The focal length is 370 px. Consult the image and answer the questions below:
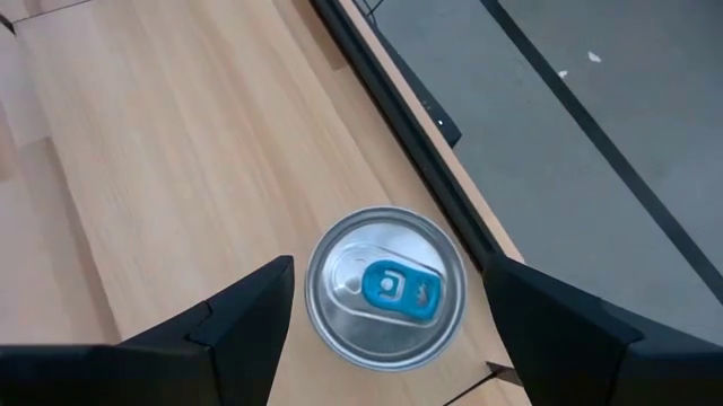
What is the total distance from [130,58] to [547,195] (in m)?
1.313

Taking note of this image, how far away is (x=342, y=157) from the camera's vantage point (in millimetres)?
274

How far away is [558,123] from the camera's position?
4.566ft

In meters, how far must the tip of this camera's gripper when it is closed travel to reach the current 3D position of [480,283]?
0.201

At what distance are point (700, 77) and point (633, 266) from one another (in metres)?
0.966

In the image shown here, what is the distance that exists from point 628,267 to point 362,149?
4.306 feet

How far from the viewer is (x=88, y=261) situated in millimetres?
281

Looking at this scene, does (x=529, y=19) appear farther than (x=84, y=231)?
Yes

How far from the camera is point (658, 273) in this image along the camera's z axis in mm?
1233

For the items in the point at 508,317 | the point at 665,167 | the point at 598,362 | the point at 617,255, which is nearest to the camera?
the point at 598,362

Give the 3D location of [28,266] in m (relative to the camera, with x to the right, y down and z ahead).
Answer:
(-0.253, 0.047, 0.277)

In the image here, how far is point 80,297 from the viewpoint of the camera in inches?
10.73

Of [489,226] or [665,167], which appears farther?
[665,167]

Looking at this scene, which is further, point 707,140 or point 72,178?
point 707,140

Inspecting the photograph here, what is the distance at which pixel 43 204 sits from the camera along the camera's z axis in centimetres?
29.2

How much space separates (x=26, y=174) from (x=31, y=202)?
0.087 feet

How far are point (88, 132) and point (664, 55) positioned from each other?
2.072 m

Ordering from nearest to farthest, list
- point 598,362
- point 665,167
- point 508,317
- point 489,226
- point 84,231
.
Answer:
point 598,362, point 508,317, point 84,231, point 489,226, point 665,167

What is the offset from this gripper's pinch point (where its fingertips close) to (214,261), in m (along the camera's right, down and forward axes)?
(-0.108, 0.019, 0.134)

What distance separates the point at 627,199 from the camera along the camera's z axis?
4.310 ft

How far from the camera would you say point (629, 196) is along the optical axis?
1318mm

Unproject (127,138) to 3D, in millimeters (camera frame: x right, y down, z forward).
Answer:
(-171, -49, 267)

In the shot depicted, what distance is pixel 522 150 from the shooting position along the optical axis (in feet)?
4.392

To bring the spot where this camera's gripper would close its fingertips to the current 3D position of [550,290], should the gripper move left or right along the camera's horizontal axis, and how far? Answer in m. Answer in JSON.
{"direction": "right", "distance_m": 0.031}

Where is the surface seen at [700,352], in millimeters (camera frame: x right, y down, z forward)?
(45, 19, 48)

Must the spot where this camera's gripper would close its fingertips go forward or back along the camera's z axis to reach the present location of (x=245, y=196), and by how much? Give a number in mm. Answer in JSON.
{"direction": "forward", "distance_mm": 150}

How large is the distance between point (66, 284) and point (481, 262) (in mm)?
319
